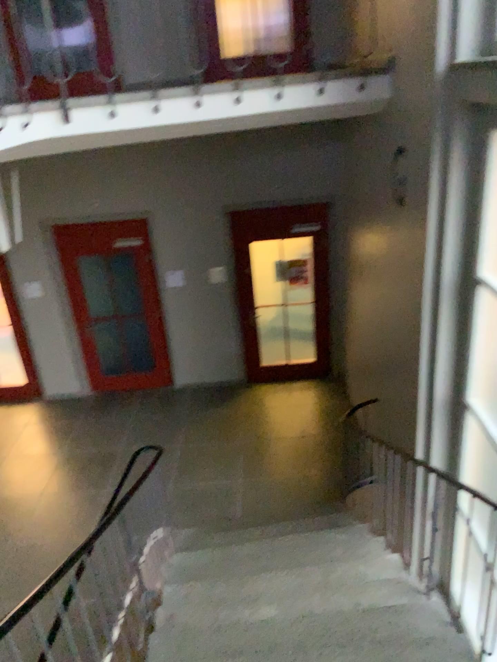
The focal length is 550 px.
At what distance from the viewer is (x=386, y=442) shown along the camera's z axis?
14.0 feet

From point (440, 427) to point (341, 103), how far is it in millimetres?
2368

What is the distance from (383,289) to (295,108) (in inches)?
68.9

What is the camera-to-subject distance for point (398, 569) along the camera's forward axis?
3535mm

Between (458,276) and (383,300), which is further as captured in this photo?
(383,300)

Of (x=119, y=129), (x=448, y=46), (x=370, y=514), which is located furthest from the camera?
(x=370, y=514)

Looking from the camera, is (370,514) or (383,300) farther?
(383,300)

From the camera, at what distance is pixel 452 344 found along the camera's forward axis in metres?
3.54

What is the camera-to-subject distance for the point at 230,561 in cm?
402

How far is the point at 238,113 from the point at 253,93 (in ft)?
0.59

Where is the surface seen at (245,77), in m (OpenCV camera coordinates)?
(-0.01, -1.63, 3.62)

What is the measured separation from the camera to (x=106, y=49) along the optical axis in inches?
129

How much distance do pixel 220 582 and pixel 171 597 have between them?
341mm

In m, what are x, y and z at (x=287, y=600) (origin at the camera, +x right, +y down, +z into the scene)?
(0.24, 1.65, 3.27)

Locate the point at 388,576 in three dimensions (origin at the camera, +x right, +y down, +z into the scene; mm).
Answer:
(885, 1589, 3434)

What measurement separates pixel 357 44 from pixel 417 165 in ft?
3.42

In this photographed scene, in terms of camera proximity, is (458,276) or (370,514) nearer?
(458,276)

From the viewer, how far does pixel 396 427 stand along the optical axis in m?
4.37

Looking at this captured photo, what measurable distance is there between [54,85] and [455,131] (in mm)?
2369

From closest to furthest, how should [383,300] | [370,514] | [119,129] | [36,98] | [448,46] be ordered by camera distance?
[448,46] < [36,98] < [119,129] < [370,514] < [383,300]

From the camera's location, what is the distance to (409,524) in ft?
12.7

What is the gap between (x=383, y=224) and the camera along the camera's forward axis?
14.8ft

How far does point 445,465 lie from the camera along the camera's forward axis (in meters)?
3.75
